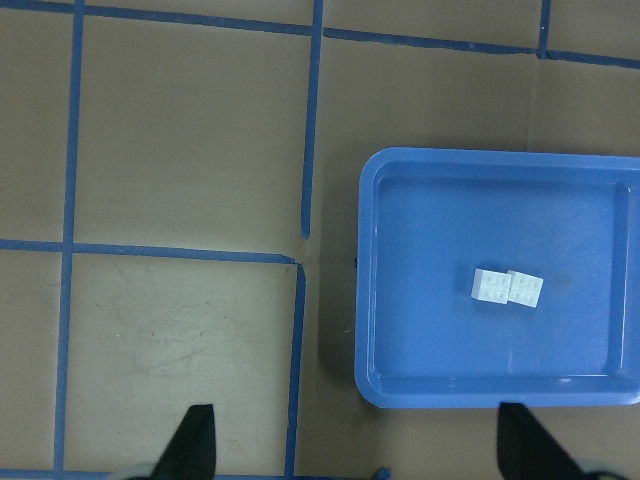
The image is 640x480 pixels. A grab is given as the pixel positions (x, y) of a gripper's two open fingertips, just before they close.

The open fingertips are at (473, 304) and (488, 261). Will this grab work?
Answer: Yes

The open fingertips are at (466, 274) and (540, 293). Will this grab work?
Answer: Yes

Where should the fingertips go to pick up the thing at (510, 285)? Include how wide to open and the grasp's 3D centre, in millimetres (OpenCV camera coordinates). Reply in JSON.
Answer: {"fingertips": [[500, 310], [507, 260]], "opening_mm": 55, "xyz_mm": [198, 48, 506]}

